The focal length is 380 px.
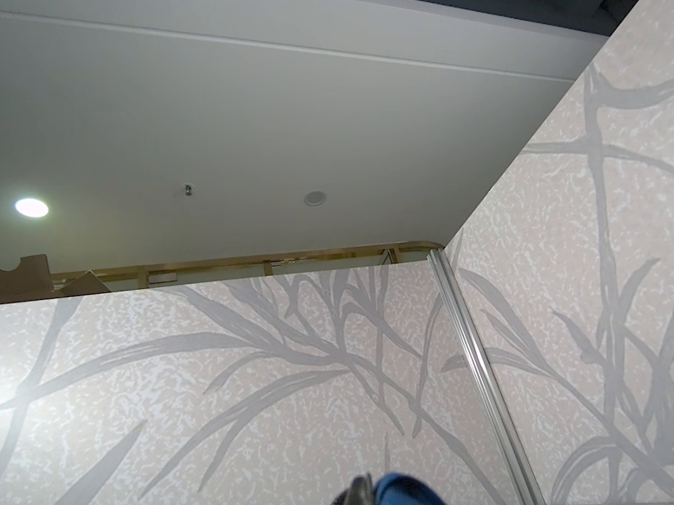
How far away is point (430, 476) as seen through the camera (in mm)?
661

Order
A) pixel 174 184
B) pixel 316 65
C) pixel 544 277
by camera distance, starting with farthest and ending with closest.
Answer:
pixel 174 184, pixel 316 65, pixel 544 277

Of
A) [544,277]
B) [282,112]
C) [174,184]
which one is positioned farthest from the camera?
[174,184]

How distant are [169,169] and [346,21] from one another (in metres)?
1.061

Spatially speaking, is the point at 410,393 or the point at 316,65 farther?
the point at 316,65

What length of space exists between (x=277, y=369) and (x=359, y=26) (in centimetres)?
141.6

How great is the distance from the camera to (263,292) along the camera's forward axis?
779 millimetres

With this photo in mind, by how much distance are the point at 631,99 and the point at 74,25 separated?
1.637 meters

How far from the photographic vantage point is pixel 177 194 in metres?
2.118

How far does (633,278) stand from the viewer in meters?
0.487

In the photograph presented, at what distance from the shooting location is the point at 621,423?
50.5 cm

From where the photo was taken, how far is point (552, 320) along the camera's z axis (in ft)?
2.024

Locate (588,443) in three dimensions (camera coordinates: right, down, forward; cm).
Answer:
(41.1, 29.2, 55.7)

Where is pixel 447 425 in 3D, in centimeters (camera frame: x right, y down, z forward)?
(22.2, 32.6, 71.6)

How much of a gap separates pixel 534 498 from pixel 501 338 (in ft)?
0.929

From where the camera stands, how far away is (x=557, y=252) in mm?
603

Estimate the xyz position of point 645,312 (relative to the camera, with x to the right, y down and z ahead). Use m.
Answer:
(0.424, 0.078, 0.472)

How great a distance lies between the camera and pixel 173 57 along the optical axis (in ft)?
5.062

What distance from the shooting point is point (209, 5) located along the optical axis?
4.707ft

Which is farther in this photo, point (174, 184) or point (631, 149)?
point (174, 184)

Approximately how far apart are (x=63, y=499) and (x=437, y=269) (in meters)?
0.772

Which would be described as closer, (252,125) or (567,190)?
(567,190)

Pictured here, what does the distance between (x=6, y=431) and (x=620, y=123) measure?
0.967 m
